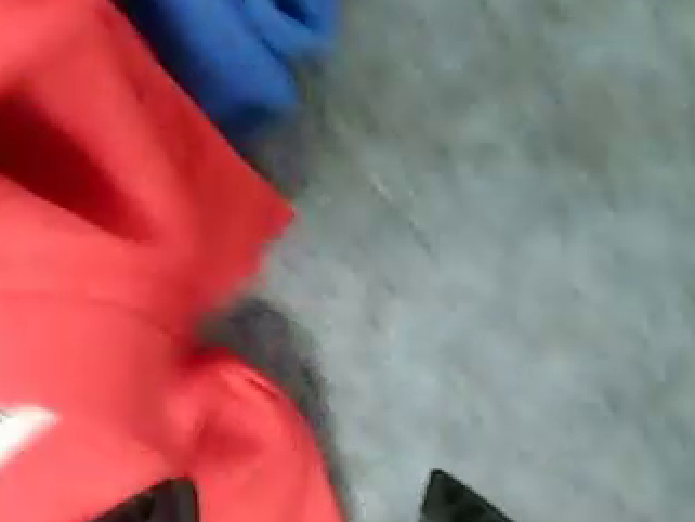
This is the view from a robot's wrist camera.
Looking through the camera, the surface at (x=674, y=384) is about 18 cm away.
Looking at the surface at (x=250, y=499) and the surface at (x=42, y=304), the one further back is the surface at (x=250, y=499).
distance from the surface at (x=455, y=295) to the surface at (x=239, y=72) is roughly 5 cm
